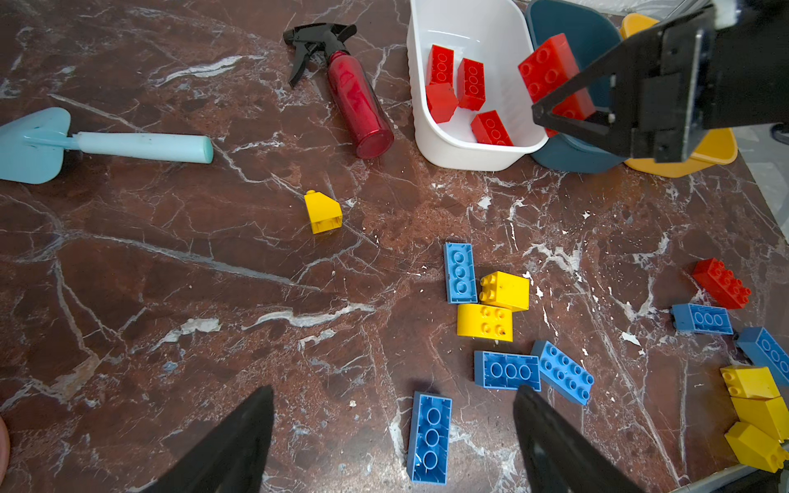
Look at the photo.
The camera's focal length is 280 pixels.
**Question:** Along the image's horizontal, which way should someone push the small sloped yellow lego near (324, 211) to move it toward the pale blue toy shovel, right or left? Answer in JSON.
**Answer:** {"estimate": "left"}

**Question:** Which side of the small sloped yellow lego near (324, 211) needs a block so the pale blue toy shovel can't slide sideways into it, left or right, from the camera's view? Answer in JSON.
**Answer:** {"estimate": "left"}

**Question:** If you scatter-plot the objects' pixel coordinates on matplotlib's default y-up axes without inverting them, which of the blue lego near (502, 372) or the pale blue toy shovel is plotted higher? Answer in JSON.
**Answer:** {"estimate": "the blue lego"}

**Question:** When handing tools across in bottom-to-top image order, which of the blue lego near (502, 372) or the small sloped yellow lego near (324, 211) passes over first? Answer in JSON.
**Answer:** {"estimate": "the blue lego"}

**Question:** If I nudge the blue lego near (502, 372) horizontally to decrease its separation from the gripper, does it move left or right? Answer in JSON.
**Answer:** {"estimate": "left"}

